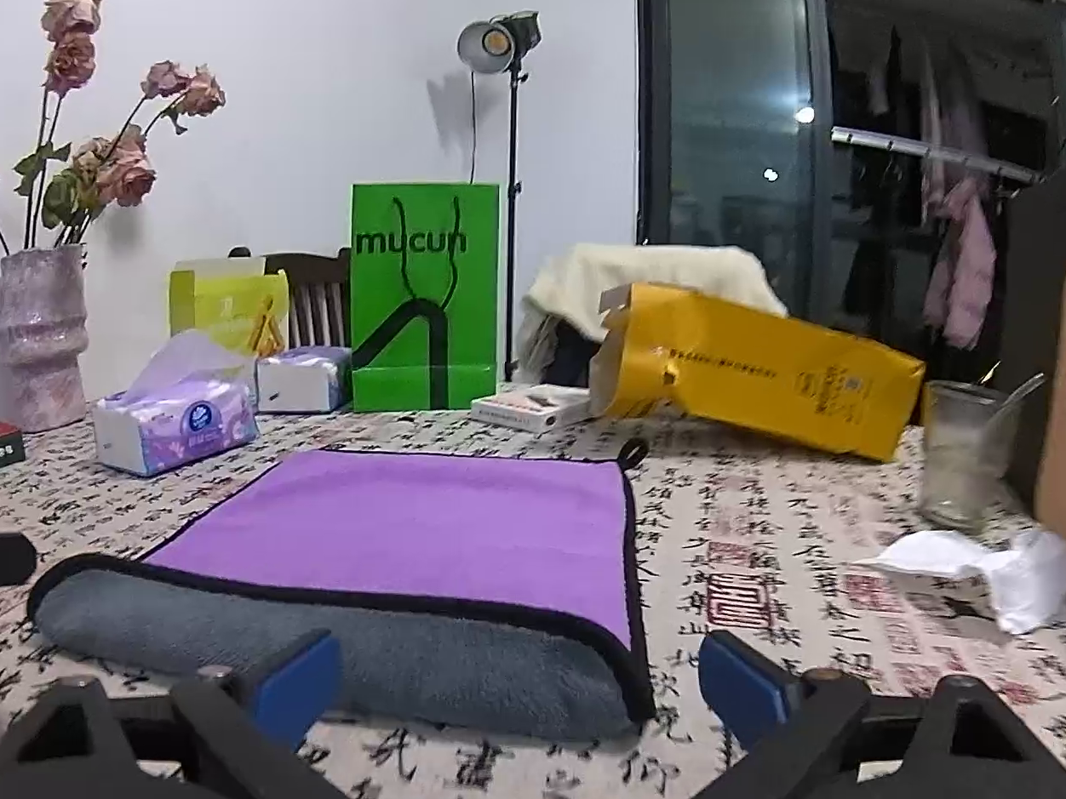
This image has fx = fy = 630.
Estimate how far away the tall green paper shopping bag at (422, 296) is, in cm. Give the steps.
True span ≈ 17.2 cm
Endpoints: (350, 296), (500, 296)
Span in pixels = 500 - 350 = 150 px
Depth = focal length · true span / span in pixels = 630 · 17.2 / 150 = 72.2 cm
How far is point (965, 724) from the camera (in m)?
0.072
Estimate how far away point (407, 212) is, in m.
0.656
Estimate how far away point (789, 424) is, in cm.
56.2
